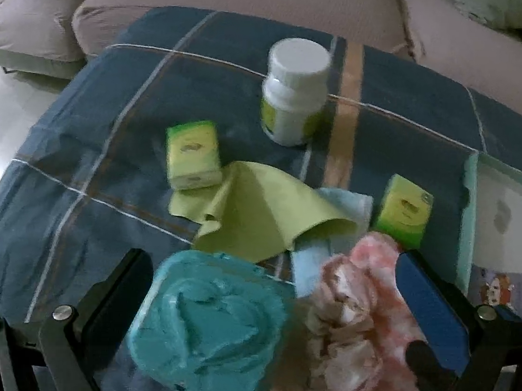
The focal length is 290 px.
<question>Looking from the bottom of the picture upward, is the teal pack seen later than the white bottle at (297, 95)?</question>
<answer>no</answer>
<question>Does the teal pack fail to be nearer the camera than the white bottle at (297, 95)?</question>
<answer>no</answer>
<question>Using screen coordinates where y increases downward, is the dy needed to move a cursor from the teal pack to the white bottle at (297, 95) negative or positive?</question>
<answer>negative</answer>
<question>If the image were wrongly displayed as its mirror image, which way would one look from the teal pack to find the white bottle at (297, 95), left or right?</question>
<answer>left</answer>
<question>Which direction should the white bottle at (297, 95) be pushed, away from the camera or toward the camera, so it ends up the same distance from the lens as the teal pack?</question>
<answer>toward the camera</answer>
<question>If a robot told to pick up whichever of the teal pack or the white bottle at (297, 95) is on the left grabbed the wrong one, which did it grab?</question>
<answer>the white bottle</answer>
